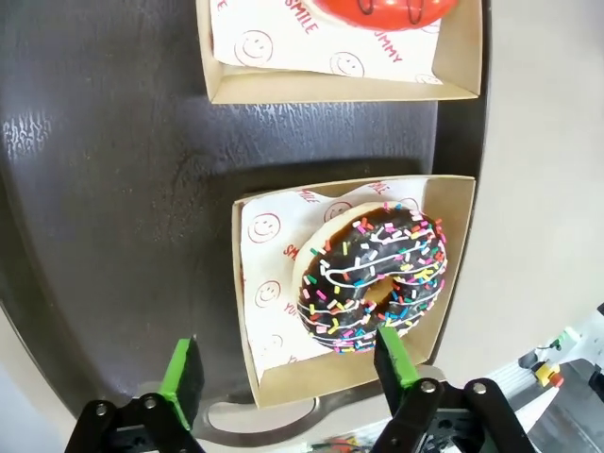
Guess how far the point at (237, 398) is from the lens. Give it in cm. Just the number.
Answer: 24
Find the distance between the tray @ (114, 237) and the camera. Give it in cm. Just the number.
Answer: 17
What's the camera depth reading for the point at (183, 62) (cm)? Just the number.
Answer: 14
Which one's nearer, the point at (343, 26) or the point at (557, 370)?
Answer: point at (343, 26)
